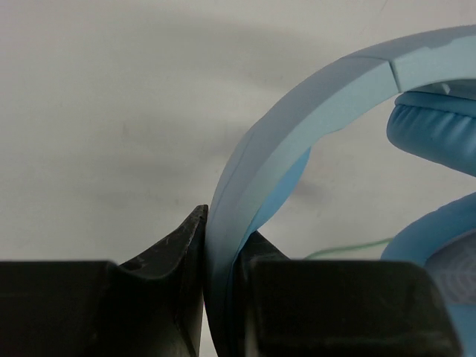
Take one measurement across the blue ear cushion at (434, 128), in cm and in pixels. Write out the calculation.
Real size ≈ 2.3 cm
Endpoints: (429, 160), (441, 94)
Size in the image = sqrt((441 - 429)^2 + (160 - 94)^2) = 67 px
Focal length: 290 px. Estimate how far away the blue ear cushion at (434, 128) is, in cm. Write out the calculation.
Depth = focal length * real size / size in the image = 290 * 2.3 / 67 = 10.0 cm
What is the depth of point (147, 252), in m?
0.088
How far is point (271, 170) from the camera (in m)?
0.082
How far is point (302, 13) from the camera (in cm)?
33.6
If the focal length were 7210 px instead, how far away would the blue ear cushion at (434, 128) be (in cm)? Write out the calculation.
Depth = focal length * real size / size in the image = 7210 * 2.3 / 67 = 247.5 cm
